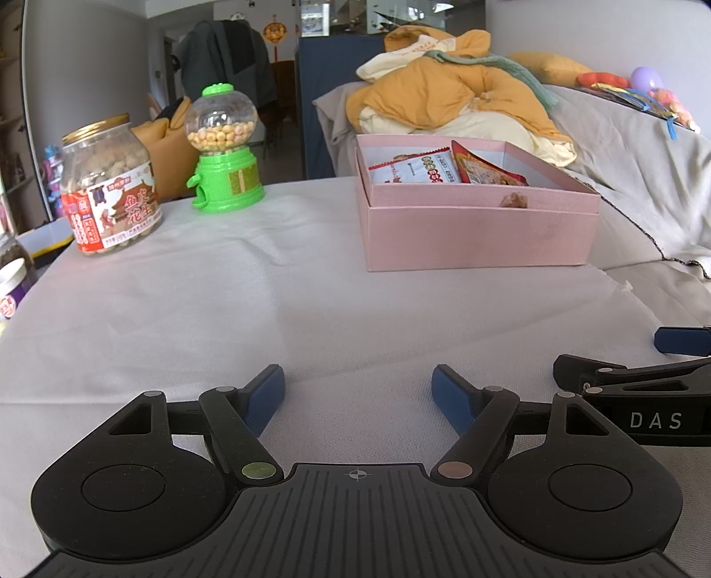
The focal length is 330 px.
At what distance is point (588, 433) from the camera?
0.07 meters

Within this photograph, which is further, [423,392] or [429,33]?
[429,33]

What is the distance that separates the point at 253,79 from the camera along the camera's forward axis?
112.8 centimetres

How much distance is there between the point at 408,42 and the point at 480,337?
4.850ft

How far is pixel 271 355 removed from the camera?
0.579ft

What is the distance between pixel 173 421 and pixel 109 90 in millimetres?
4275

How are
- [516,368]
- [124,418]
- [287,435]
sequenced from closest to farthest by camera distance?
[124,418], [287,435], [516,368]

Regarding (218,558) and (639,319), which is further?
(639,319)

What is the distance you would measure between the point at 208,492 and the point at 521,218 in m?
0.24

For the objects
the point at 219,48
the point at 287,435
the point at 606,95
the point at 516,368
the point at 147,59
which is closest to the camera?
the point at 287,435

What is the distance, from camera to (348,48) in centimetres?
120.2

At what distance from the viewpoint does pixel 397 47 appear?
1191mm

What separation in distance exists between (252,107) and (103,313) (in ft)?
0.89

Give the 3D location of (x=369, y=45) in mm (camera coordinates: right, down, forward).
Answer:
(64, -1130, 1214)

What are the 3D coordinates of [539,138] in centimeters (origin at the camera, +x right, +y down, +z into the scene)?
(51.3, -43.3, 75.8)

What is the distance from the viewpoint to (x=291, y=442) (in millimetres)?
133

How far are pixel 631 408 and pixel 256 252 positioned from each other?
0.884 feet

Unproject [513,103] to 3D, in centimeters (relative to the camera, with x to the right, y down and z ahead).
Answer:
(43.3, -52.0, 73.0)

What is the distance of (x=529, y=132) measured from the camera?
2.448ft

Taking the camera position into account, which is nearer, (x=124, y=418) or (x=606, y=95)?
(x=124, y=418)

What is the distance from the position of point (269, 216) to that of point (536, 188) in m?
0.25

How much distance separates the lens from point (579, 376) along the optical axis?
0.13 m

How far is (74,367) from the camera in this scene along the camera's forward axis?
15.9 cm
